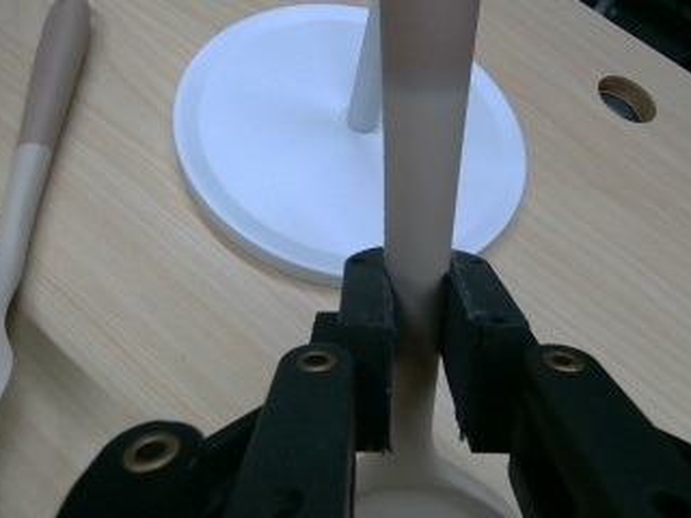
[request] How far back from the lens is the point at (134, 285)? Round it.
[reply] Looks like 22 cm.
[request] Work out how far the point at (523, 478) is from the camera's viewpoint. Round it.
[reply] Depth: 7 cm.
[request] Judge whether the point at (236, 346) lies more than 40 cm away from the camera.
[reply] no
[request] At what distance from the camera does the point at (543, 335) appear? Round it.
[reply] About 24 cm from the camera.
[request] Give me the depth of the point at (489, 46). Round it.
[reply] 35 cm from the camera.
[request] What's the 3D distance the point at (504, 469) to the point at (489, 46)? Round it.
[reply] That's roughly 30 cm.
